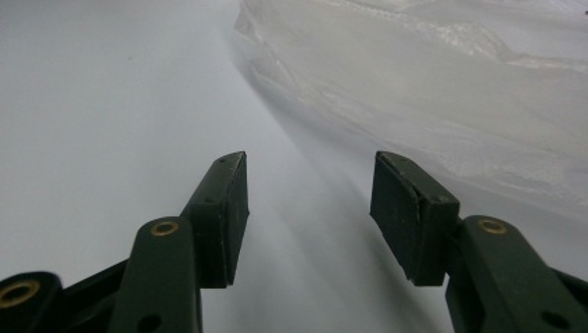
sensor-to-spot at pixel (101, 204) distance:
14.9 centimeters
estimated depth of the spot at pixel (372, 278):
11.2 centimeters
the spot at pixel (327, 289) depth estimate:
11.3 centimeters
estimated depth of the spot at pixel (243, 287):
11.8 centimeters
